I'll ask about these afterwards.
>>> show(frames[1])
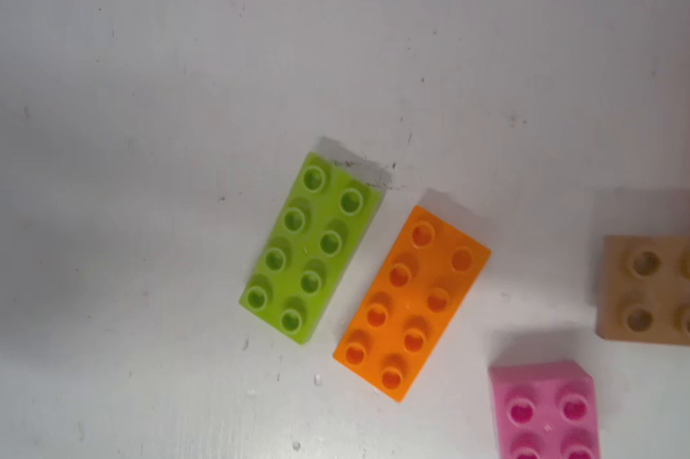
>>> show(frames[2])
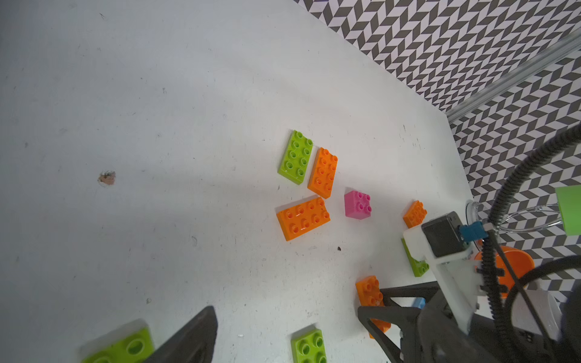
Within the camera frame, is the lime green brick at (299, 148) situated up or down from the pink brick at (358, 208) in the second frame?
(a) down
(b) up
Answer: (b) up
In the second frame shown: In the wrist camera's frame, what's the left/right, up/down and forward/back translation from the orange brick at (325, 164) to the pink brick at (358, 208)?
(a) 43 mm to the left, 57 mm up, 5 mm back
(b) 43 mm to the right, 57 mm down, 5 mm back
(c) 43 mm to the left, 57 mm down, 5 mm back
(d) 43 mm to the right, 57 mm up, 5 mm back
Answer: (b) 43 mm to the right, 57 mm down, 5 mm back
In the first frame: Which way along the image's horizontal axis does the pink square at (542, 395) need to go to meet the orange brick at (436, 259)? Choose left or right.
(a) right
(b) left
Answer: (b) left
